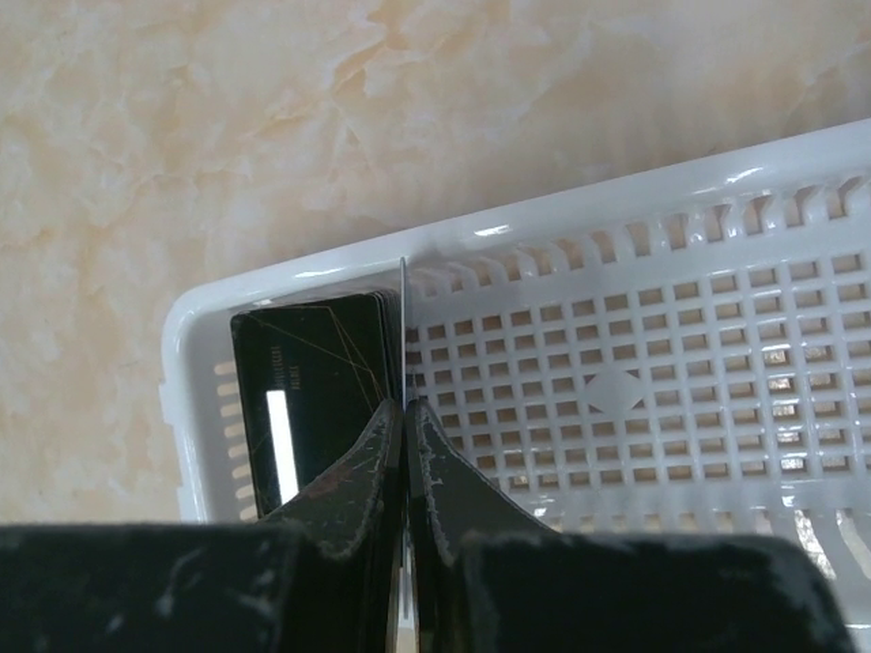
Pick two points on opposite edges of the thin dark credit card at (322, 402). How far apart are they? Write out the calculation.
Actual size ≈ 5.2 cm
Endpoints: (244, 414), (400, 391)
Size in pixels = √((400 − 244)² + (414 − 391)²) = 158 px
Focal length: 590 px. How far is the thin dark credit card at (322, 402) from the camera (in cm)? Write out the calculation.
Distance = focal length × actual size ÷ size in pixels = 590 × 5.2 ÷ 158 = 19.4 cm
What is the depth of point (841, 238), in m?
0.148
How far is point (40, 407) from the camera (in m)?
0.284
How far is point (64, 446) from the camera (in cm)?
27.8
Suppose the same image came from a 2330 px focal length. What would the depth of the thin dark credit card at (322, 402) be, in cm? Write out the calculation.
Distance = focal length × actual size ÷ size in pixels = 2330 × 5.2 ÷ 158 = 76.7 cm
